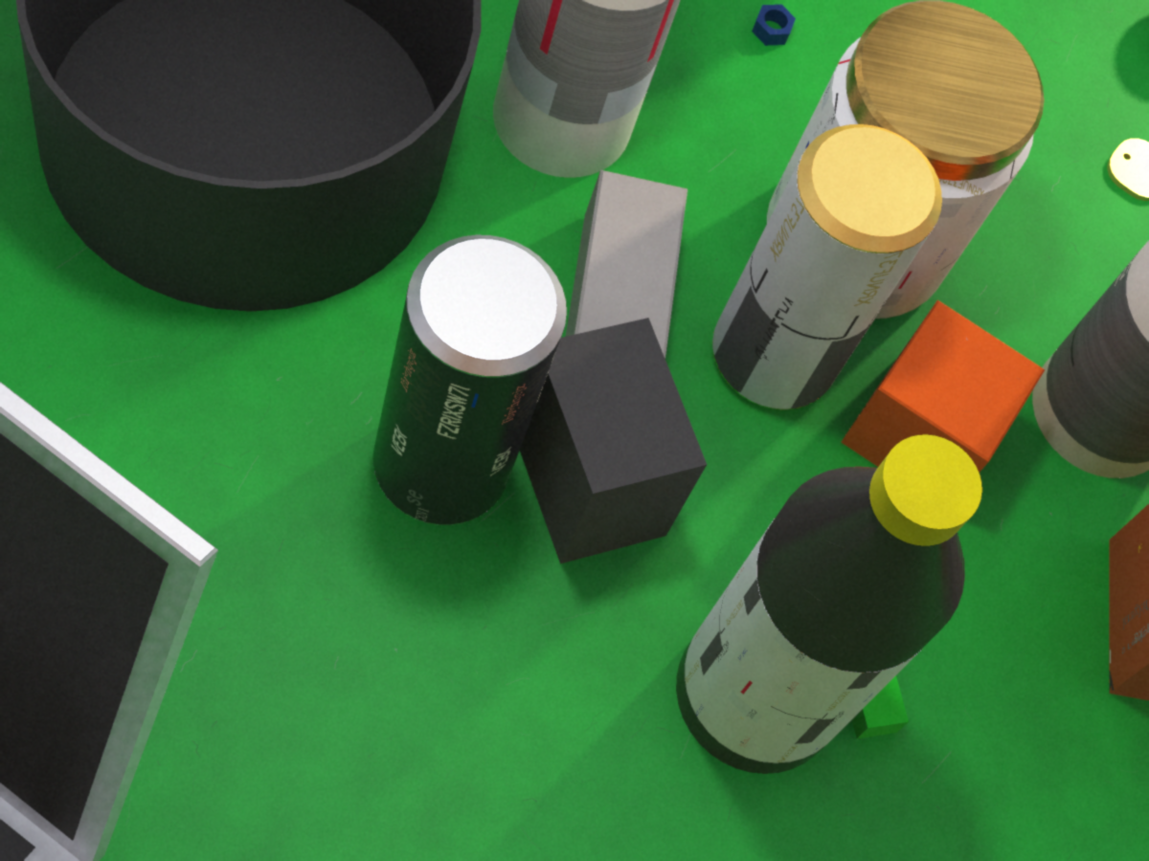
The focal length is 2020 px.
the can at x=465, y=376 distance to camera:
0.654 meters.
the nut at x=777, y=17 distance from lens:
0.899 meters.
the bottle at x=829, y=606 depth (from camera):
0.620 meters.
